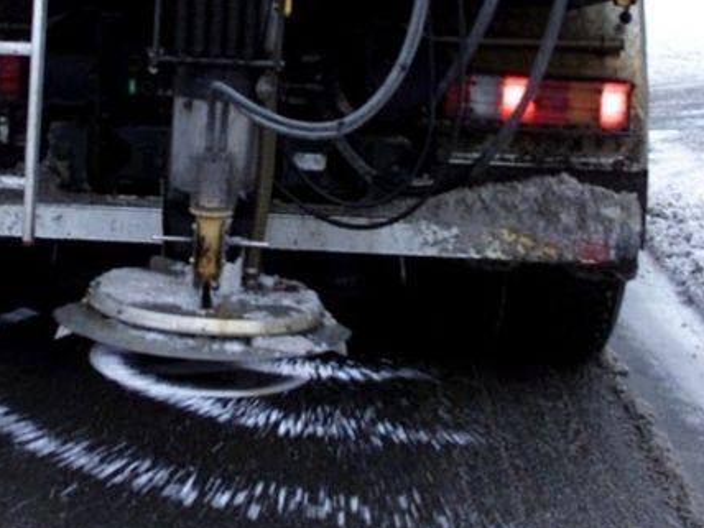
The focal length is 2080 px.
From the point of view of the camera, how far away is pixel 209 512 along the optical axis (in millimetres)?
5488

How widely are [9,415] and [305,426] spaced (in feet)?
2.97

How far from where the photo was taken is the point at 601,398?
22.7 feet

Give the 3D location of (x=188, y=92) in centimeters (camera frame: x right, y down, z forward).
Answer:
(-48, -50, 605)

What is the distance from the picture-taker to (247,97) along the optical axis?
603 cm

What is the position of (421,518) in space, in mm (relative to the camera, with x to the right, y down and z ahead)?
(187, 681, 5556)

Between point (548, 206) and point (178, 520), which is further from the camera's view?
point (548, 206)

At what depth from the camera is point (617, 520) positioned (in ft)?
18.5

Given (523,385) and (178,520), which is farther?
(523,385)

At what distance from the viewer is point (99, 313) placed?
6.24m

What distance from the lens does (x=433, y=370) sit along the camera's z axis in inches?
282

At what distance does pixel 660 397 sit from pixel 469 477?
1.26m

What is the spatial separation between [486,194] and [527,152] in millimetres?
230

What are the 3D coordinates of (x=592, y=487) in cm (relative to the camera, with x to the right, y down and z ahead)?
(68, 63, 592)

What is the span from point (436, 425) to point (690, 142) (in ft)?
20.1

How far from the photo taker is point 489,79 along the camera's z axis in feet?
21.9

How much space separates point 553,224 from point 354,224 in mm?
637

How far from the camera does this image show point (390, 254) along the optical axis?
6488 mm

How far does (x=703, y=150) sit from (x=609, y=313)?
493 cm

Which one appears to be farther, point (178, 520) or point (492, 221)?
point (492, 221)

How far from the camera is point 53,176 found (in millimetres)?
6563
